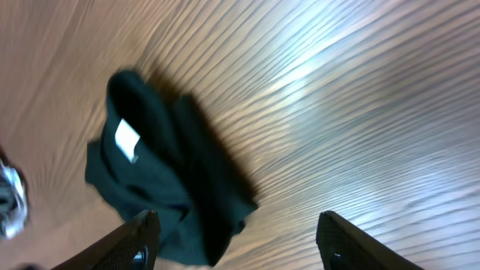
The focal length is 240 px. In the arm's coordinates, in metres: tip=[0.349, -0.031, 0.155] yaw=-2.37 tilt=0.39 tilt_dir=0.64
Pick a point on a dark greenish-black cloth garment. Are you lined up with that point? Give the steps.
Dark greenish-black cloth garment: at (181, 181)
Where the gripper would land: (303, 112)
Offset right in the picture ~ -0.102 m
Offset up in the picture ~ -0.066 m
Picture right, in the arm's axes = (cos(yaw), sin(yaw)) = (cos(-2.37), sin(-2.37)) = (-0.717, -0.697)
Picture up, in the arm's axes = (-sin(yaw), cos(yaw)) = (0.697, -0.717)
Move = offset right * picture right + offset up * picture up = -0.102 * (-0.717, -0.697) + (-0.066) * (0.697, -0.717) = (0.027, 0.118) m
Goal = tip + move = (0.349, -0.031) + (0.027, 0.118) = (0.376, 0.087) m
Distance to move = sqrt(0.027**2 + 0.118**2) = 0.121 m
Lined up (within 0.02 m)? 0.121 >= 0.02, so no
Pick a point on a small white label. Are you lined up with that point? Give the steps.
Small white label: at (127, 137)
Where the gripper would land: (303, 112)
Offset right in the picture ~ -0.152 m
Offset up in the picture ~ -0.023 m
Picture right, in the arm's axes = (cos(yaw), sin(yaw)) = (cos(-2.37), sin(-2.37)) = (-0.717, -0.697)
Picture up, in the arm's axes = (-sin(yaw), cos(yaw)) = (0.697, -0.717)
Move = offset right * picture right + offset up * picture up = -0.152 * (-0.717, -0.697) + (-0.023) * (0.697, -0.717) = (0.093, 0.122) m
Goal = tip + move = (0.349, -0.031) + (0.093, 0.122) = (0.442, 0.091) m
Distance to move = sqrt(0.093**2 + 0.122**2) = 0.153 m
Lined up (within 0.02 m)? 0.153 >= 0.02, so no
